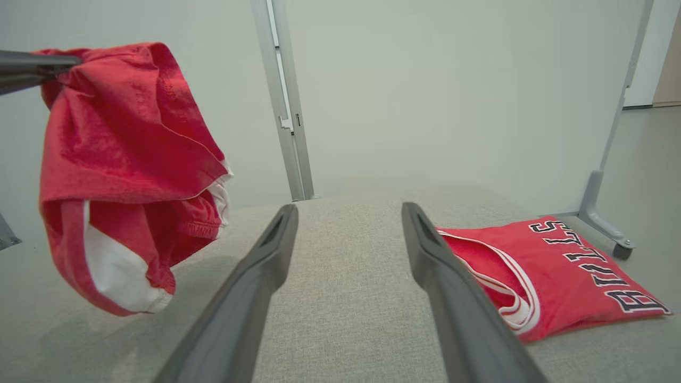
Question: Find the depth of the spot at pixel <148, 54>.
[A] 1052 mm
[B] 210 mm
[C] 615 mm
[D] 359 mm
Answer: [B]

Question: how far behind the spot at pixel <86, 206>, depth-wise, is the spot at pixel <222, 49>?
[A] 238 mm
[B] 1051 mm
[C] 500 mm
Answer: [C]

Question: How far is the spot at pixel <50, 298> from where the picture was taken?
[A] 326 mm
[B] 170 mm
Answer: [A]

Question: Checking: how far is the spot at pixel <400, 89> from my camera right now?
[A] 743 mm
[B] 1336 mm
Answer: [A]

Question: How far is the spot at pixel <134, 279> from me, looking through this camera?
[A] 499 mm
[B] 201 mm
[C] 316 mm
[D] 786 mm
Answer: [B]

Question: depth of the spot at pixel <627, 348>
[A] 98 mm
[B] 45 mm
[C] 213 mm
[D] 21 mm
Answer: [C]

